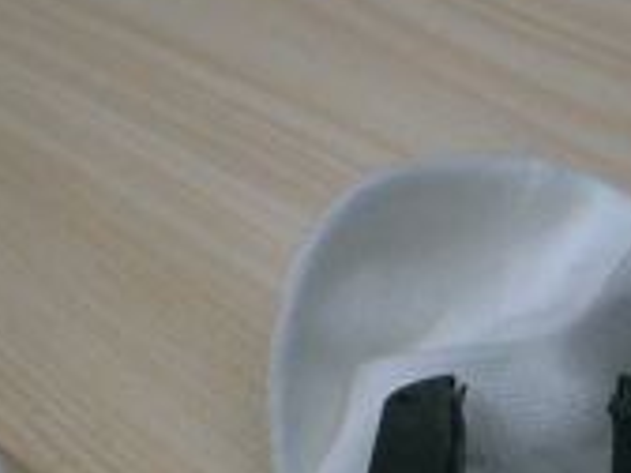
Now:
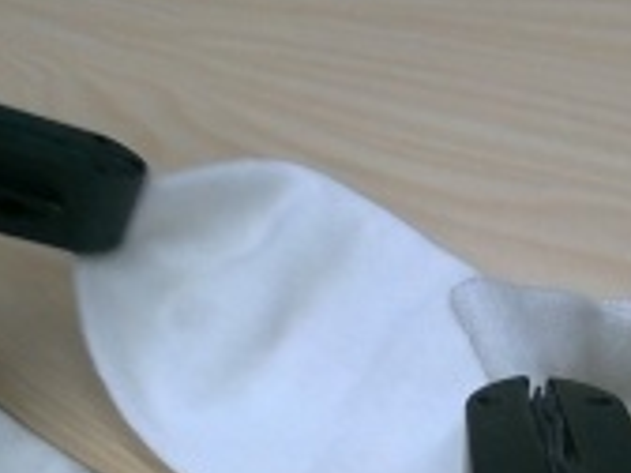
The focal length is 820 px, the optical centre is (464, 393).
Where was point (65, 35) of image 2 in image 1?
out of view
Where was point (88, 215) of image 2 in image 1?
moved
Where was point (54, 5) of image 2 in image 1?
out of view
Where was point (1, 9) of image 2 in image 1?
out of view
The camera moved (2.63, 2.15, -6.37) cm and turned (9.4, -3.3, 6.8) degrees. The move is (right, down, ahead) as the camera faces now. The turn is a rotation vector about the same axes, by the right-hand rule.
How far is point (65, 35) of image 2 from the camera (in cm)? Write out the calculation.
Same point in image 1: out of view, so can't triangulate
Depth by eye ≈ 32.3 cm
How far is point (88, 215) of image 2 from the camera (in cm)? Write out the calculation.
Same point in image 1: it moved, so can't triangulate
Depth by eye ≈ 18.9 cm
